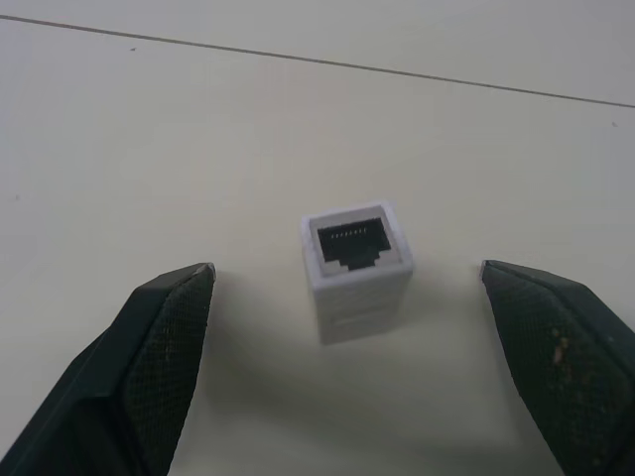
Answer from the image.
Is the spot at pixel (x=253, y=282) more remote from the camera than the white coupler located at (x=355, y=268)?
yes
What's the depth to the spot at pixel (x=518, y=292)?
Along the camera's viewing axis, the spot at pixel (x=518, y=292) is 8.4 centimeters out.
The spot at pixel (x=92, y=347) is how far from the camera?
From the lens, the spot at pixel (x=92, y=347) is about 6.4 centimeters away.
